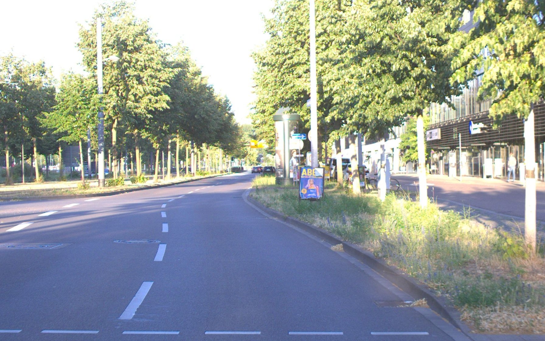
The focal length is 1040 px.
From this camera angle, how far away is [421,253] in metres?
14.1

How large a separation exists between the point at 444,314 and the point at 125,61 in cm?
4870

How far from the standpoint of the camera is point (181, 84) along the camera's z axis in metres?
69.2

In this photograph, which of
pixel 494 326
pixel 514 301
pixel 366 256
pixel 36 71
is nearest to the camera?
pixel 494 326

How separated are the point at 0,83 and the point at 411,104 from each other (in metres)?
54.2

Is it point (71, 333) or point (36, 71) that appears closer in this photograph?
point (71, 333)

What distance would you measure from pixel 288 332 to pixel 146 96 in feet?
170

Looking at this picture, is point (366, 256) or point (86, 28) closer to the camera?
point (366, 256)

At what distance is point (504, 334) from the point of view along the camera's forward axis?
29.1 ft

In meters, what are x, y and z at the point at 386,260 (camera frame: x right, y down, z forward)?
(1.55, 1.21, 14.19)

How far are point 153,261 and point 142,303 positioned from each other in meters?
4.55

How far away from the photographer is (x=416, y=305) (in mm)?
10952

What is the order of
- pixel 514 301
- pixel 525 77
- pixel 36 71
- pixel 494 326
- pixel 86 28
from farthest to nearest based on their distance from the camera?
pixel 36 71 → pixel 86 28 → pixel 525 77 → pixel 514 301 → pixel 494 326

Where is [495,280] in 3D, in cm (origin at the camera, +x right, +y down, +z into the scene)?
(256, 125, 1195)

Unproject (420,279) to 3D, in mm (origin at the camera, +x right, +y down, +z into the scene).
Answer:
(1728, 1256, 12154)

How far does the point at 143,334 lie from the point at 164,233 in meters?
12.0

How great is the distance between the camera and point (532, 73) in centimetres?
1134

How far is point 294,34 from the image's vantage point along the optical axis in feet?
122

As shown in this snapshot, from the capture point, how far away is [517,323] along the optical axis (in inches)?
360

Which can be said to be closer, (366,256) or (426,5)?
(366,256)

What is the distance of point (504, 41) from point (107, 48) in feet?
156

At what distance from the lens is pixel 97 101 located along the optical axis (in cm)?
4965

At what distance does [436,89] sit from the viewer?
21.0m
